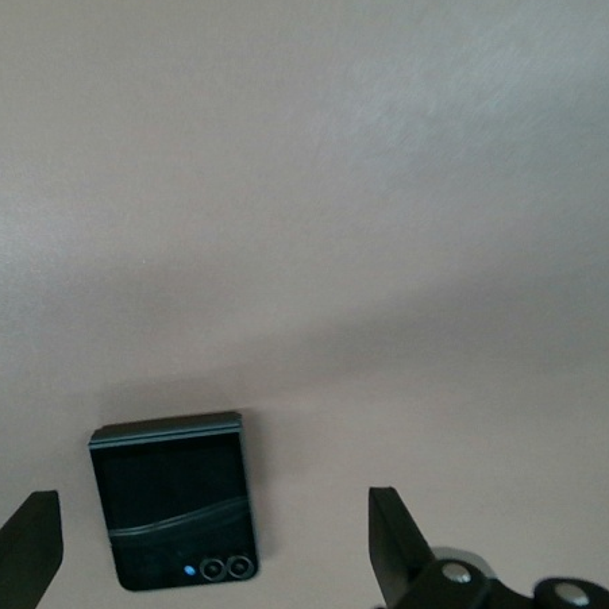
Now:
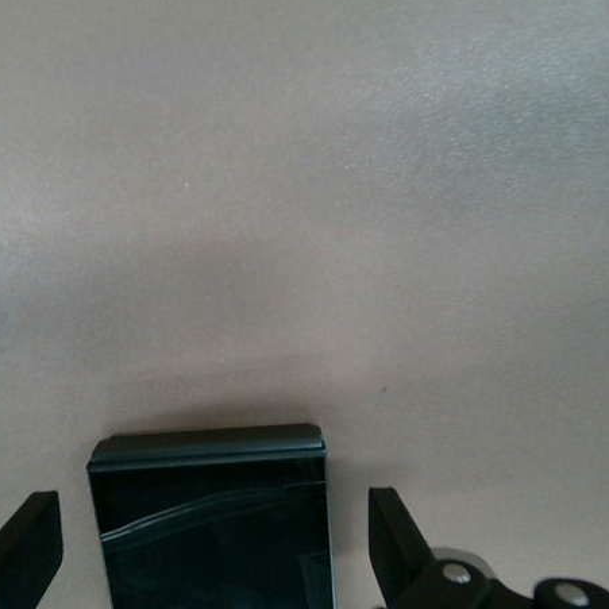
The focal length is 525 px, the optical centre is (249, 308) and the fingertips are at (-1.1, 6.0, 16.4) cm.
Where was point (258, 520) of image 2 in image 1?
[201, 476]
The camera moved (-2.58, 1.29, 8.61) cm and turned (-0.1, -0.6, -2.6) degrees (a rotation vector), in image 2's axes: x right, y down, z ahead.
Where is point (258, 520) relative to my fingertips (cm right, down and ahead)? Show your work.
Match in image 1: (201, 476)
Lens distortion: small
Without the rotation = (201, 476) rotated by (0.1, 0.6, 2.6) degrees = (199, 473)
Disparity in x = 199 - 258 = -59 px
Pixels from centre = 199 - 249 = -50 px
Depth = (focal length * move right - pixels from centre * move ahead) / disparity = (525 * (-2.58) - (-50) * 8.61) / (-59) = (-1354.5 - (-430.5)) / (-59) = -924 / (-59) = 15.7 cm
Right of the camera = (x - centre x) * depth / focal length = (258 - 249) * 15.7 / 525 = 0.3 cm
Down from the camera = (y - centre y) * depth / focal length = (520 - 308) * 15.7 / 525 = 6.3 cm
Offset = (right, down, depth) - fingertips = (0.3, 6.3, 15.7) - (-1.1, 6.0, 16.4) = (1.4, 0.3, -0.7) cm
If I closed now, would that point be between the fingertips? yes
